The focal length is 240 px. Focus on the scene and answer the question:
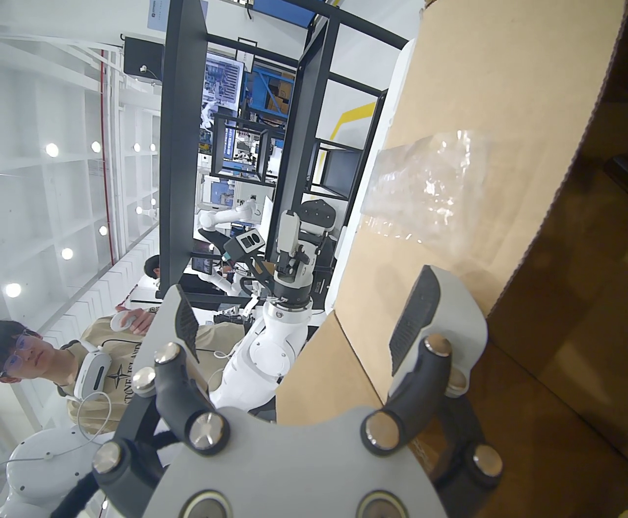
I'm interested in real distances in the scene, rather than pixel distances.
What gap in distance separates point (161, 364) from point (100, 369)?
0.978m

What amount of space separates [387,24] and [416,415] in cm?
246.2

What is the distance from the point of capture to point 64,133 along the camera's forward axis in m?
2.970

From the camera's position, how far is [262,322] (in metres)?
0.403

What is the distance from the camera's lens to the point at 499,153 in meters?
0.090

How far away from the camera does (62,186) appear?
3090 millimetres

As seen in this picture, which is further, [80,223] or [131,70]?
[80,223]

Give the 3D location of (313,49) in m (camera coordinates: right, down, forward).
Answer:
(0.007, -0.629, 0.664)

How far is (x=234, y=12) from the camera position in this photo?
2.745 m

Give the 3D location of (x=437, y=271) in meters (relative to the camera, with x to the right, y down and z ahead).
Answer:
(0.052, 0.005, 0.095)

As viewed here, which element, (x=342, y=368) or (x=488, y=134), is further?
(x=342, y=368)

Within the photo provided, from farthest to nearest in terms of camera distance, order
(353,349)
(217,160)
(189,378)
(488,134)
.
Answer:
(217,160)
(353,349)
(488,134)
(189,378)

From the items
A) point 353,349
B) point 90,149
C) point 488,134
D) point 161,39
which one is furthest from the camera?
point 90,149

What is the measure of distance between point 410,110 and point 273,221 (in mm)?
825

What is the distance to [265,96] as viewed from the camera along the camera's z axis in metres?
2.823

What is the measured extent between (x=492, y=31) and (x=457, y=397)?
14.7cm

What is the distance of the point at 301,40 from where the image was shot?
121.62 inches

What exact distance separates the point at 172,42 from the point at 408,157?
0.641 meters

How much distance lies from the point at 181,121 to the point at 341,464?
0.750m

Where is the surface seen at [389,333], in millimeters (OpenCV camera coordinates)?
(47, 45, 142)

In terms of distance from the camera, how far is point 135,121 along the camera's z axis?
4110mm

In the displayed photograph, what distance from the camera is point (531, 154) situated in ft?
0.258

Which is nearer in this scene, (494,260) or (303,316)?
(494,260)
